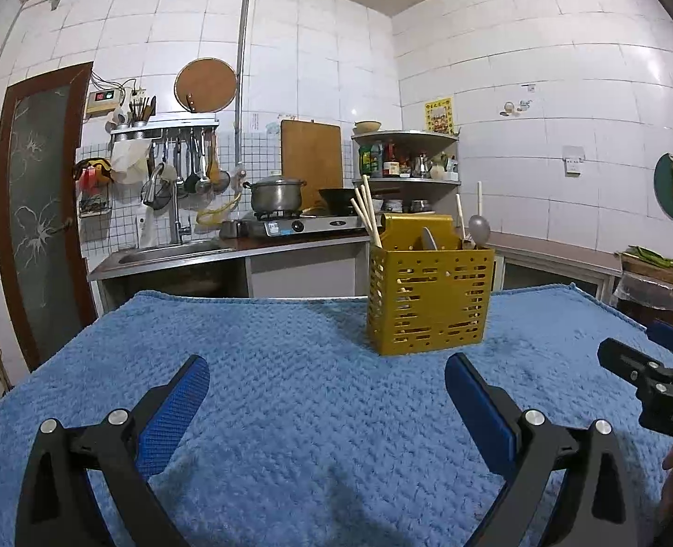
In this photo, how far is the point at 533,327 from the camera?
1.254 ft

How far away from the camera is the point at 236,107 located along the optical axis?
1.378 meters

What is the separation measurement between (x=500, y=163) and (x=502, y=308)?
4.921 feet

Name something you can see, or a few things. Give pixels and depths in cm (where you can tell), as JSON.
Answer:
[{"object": "spoon", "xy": [478, 224], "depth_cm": 35.0}, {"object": "corner shelf", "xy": [407, 180], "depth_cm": 174.5}, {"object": "yellow perforated utensil holder", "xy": [430, 297], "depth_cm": 32.5}, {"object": "pot", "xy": [275, 195], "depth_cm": 125.3}, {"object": "sink", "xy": [172, 255]}, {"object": "blue towel", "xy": [279, 398], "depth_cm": 25.7}]

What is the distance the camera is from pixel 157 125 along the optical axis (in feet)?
3.589

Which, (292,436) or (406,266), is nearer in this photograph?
(292,436)

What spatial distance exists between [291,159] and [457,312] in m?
1.545

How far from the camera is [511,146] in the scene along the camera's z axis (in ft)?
4.660

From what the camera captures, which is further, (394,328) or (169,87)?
(169,87)

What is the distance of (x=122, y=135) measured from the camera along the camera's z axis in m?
1.001

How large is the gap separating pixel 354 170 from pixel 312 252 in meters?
0.952

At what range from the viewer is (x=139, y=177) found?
3.559 ft

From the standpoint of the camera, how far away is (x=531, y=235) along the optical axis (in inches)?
56.99

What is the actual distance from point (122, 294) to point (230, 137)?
1.027 meters

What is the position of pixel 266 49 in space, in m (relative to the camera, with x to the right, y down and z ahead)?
(-0.422, -1.417, 1.376)

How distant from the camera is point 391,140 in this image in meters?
1.789

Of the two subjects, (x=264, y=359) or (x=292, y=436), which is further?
(x=264, y=359)

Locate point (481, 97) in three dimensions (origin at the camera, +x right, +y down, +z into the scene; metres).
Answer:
(0.982, -1.172, 1.485)
